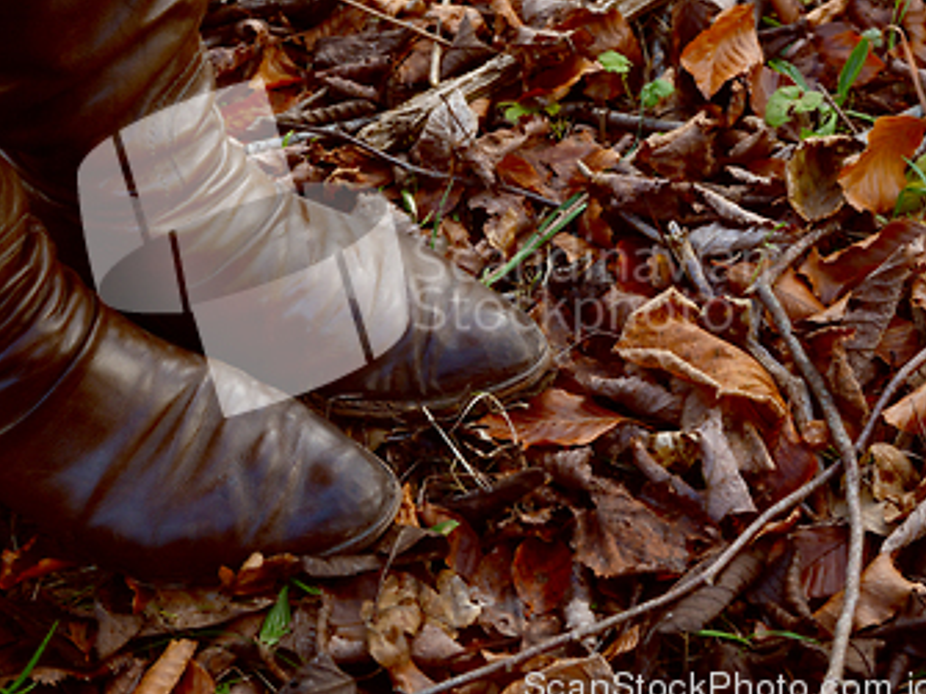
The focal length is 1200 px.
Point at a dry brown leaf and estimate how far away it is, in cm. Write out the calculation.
Location: (697, 355)
Opposite edges: (631, 316), (786, 410)
Span in pixels = sqrt((786 - 631)**2 + (410 - 316)**2) = 181 px
True span ~ 7.8 cm
Depth = focal length * true span / span in pixels = 1200 * 7.8 / 181 = 51.7 cm
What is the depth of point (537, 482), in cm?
49.5
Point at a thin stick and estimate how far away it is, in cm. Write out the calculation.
Location: (416, 167)
Opposite edges: (291, 125), (556, 205)
Span in pixels = sqrt((556 - 291)**2 + (205 - 125)**2) = 277 px
True span ~ 14.3 cm
Depth = focal length * true span / span in pixels = 1200 * 14.3 / 277 = 61.9 cm
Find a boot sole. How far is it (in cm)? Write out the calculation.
Location: (446, 402)
Opposite edges: (324, 413), (551, 377)
Span in pixels = sqrt((551 - 324)**2 + (413 - 377)**2) = 230 px
True span ~ 10.1 cm
Depth = focal length * true span / span in pixels = 1200 * 10.1 / 230 = 52.7 cm
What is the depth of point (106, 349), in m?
0.476
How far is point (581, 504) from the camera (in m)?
0.498
